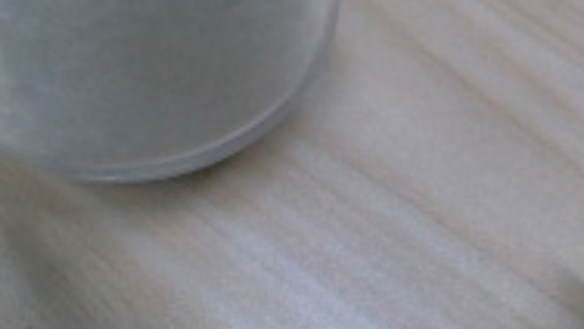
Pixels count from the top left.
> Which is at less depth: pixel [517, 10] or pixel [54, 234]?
pixel [54, 234]
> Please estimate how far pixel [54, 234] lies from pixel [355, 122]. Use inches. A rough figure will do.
2
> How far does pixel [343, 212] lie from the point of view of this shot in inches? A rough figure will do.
5
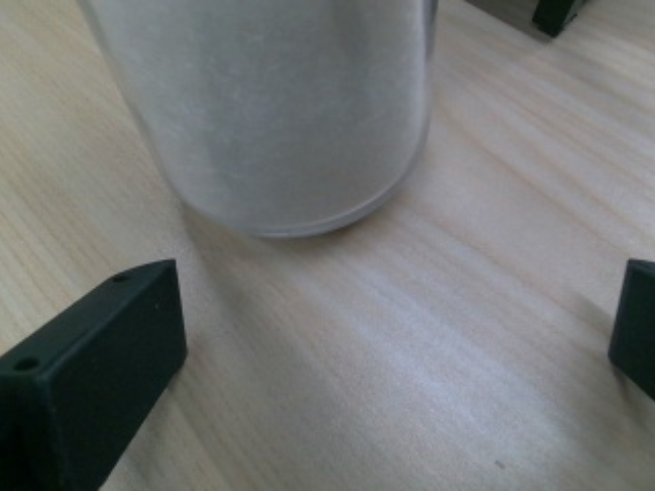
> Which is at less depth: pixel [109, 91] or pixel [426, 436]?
pixel [426, 436]
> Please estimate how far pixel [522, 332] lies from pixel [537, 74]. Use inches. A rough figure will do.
4
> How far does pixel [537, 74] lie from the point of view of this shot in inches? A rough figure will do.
6
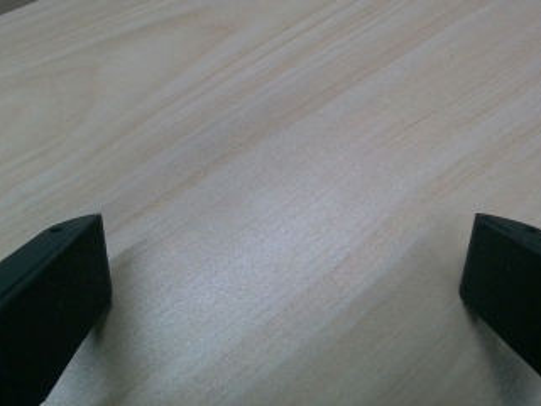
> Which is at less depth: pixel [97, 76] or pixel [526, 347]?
pixel [526, 347]
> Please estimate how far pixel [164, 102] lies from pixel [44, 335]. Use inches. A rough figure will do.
5
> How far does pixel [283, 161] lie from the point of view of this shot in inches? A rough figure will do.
6
